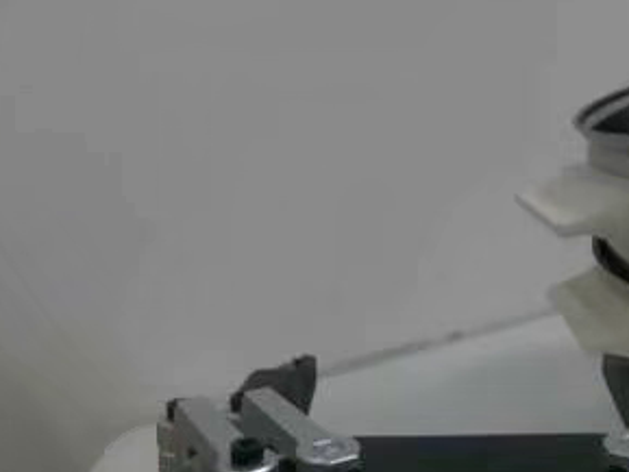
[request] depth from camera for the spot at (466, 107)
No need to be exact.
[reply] 0.63 metres.
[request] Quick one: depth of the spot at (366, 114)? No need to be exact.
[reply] 0.64 metres.
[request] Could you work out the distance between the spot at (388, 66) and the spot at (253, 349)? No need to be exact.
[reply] 0.29 metres.
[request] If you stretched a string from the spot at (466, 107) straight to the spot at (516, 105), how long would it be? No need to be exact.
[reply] 0.05 metres.
